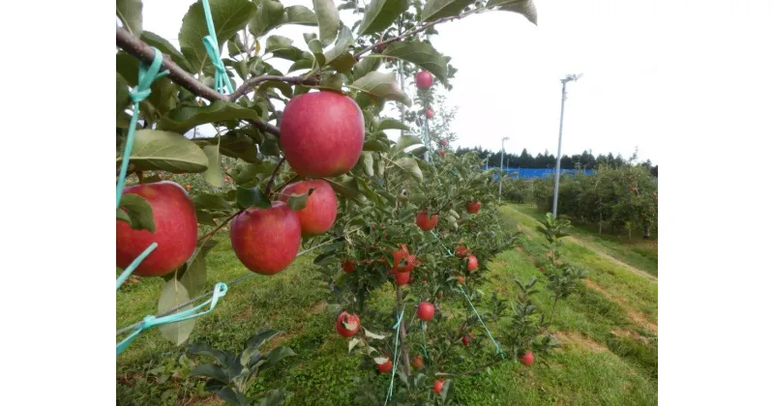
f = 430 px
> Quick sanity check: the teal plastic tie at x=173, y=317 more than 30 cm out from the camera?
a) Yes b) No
a) Yes
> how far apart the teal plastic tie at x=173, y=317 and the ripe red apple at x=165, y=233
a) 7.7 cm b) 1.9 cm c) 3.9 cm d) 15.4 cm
a) 7.7 cm
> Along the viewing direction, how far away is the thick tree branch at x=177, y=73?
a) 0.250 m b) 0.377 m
b) 0.377 m
